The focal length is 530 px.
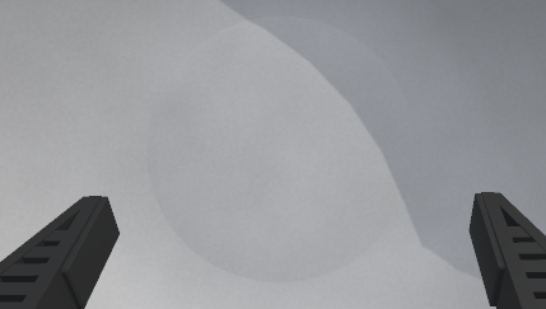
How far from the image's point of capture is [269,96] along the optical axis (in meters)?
0.139

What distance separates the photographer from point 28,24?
123 mm

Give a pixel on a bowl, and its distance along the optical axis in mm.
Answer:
[243, 93], 139 mm

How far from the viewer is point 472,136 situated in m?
0.135

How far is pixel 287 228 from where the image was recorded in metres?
0.140

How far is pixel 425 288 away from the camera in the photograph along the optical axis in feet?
0.441

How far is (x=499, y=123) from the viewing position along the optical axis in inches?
5.14

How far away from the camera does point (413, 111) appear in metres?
0.139

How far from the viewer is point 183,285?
0.139 metres

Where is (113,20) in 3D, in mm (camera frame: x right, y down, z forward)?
(-38, -33, 133)
